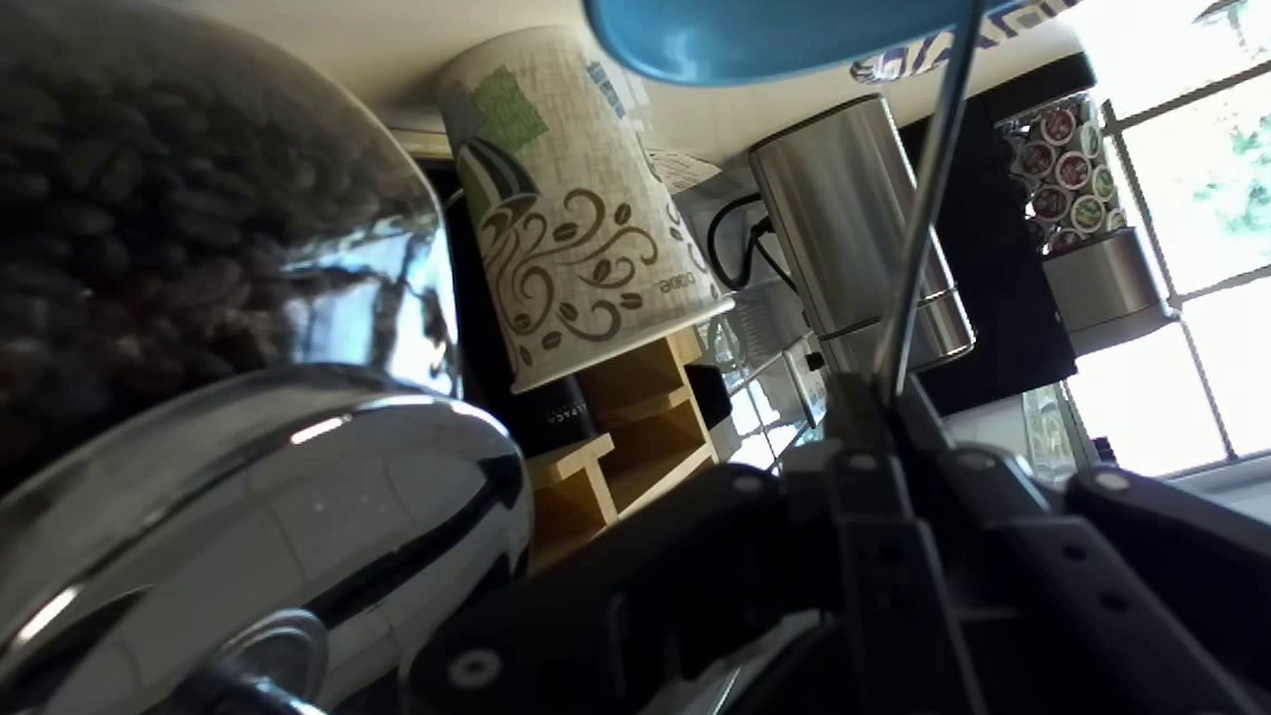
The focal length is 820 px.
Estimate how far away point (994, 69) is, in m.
0.744
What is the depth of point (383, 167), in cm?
16.7
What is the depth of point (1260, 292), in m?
3.702
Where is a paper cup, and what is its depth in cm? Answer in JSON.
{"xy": [585, 219], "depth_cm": 27.1}
